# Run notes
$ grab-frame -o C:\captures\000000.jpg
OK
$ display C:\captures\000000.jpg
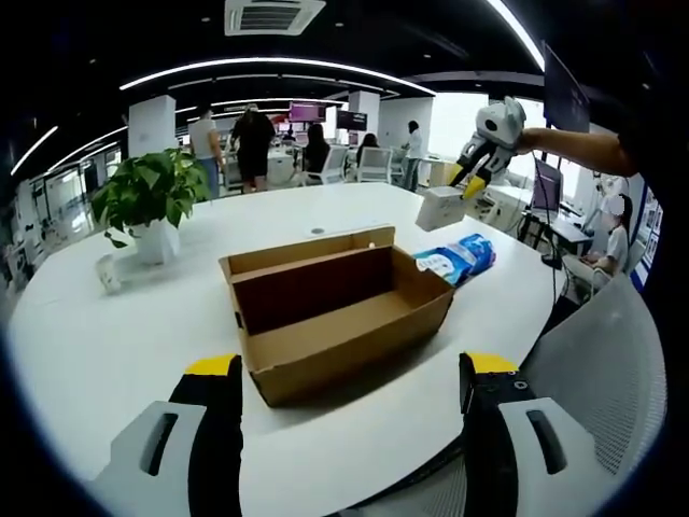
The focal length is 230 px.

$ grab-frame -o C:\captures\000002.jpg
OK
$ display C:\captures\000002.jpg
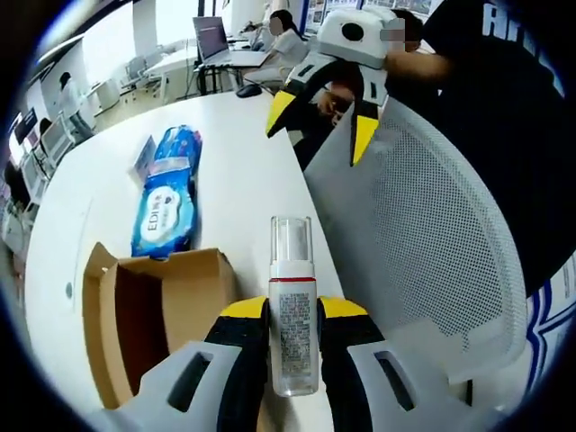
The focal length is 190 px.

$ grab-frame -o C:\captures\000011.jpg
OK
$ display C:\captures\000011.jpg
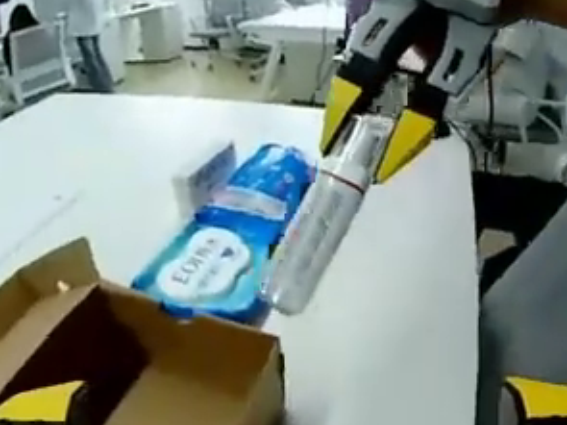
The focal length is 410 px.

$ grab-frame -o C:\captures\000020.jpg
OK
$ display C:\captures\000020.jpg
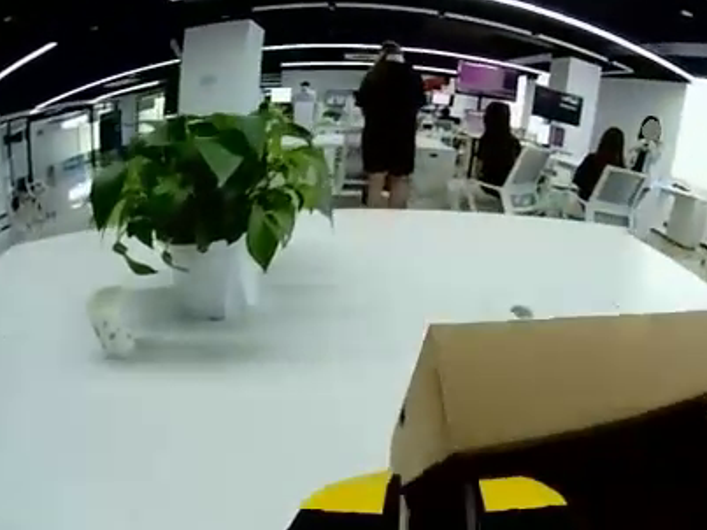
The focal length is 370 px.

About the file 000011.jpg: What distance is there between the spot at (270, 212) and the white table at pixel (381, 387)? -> approximately 0.23 m
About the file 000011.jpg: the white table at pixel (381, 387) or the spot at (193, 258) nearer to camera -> the white table at pixel (381, 387)
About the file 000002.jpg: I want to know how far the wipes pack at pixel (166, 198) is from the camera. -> approximately 0.28 m
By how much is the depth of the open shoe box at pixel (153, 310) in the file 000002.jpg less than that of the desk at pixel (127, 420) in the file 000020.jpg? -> 0.15 m
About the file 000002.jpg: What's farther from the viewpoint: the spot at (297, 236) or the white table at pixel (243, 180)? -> the white table at pixel (243, 180)
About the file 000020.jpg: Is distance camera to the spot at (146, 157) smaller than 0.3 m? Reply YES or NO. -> NO
